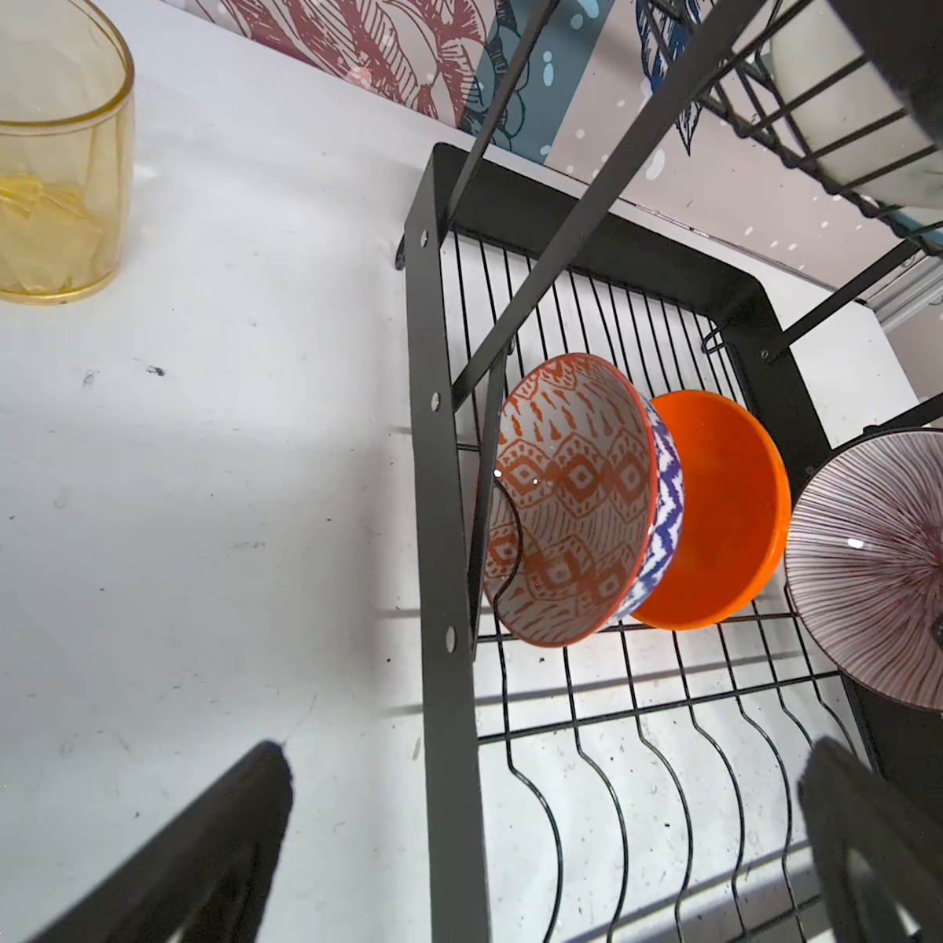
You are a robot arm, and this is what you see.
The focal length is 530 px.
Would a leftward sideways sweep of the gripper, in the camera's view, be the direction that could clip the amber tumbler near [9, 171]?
yes
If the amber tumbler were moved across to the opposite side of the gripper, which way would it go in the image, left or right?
right
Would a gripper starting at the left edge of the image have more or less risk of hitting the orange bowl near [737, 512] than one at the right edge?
less
